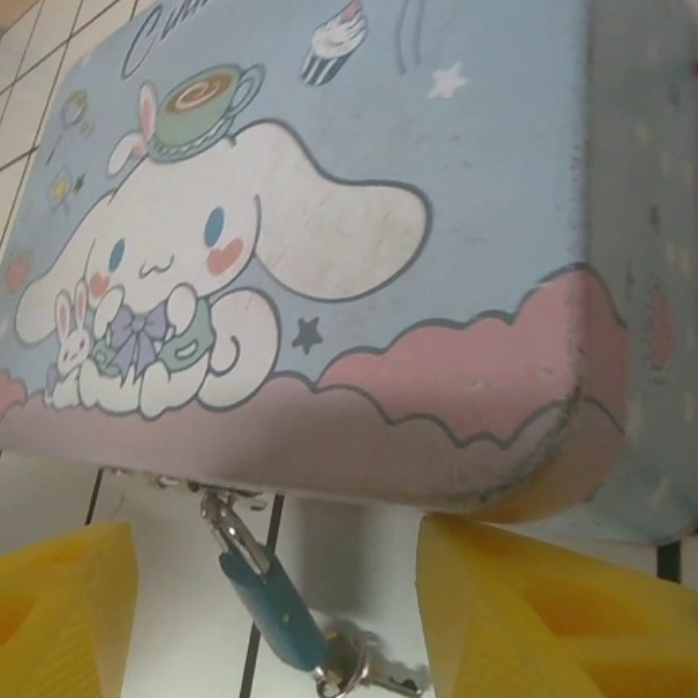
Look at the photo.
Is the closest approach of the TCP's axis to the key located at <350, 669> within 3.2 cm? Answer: No
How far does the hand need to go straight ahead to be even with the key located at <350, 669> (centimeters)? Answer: ~2.8 cm
